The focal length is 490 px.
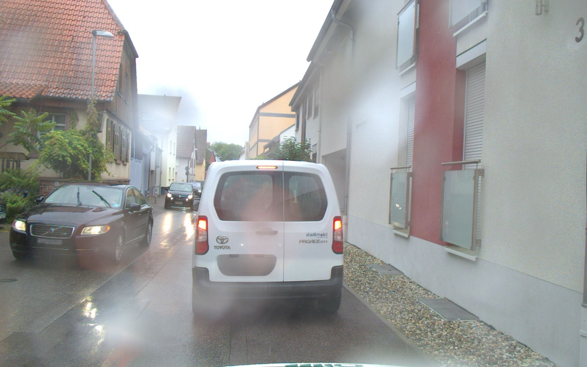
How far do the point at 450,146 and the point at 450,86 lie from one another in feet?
2.72

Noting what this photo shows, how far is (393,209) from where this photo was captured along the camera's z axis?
944 centimetres

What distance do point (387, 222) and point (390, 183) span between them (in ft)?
2.50

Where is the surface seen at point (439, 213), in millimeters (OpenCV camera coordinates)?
(2123, 463, 7405)

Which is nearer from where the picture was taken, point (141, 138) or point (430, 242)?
point (430, 242)

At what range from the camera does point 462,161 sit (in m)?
6.43

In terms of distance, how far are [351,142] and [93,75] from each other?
9691mm

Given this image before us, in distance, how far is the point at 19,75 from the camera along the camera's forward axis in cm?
1868

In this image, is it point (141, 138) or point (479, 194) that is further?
point (141, 138)

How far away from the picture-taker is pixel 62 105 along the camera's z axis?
18.3 meters

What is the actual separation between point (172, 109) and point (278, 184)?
176 feet

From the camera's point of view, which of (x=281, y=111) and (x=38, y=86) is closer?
(x=38, y=86)

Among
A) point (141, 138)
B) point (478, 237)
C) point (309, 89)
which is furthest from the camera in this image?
point (141, 138)

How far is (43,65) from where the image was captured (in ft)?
63.1

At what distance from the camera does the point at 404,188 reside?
9.29m

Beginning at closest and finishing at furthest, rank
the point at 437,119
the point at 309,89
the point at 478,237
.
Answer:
the point at 478,237, the point at 437,119, the point at 309,89

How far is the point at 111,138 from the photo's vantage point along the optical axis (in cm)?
2132

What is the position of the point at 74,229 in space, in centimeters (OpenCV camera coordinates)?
(-394, 83, 870)

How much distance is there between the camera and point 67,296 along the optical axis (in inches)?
332

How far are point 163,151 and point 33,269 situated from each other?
1577 inches

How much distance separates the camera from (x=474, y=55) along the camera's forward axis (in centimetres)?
644

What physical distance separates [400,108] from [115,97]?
1493cm

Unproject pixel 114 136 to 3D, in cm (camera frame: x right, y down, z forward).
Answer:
(-806, -185, 2169)
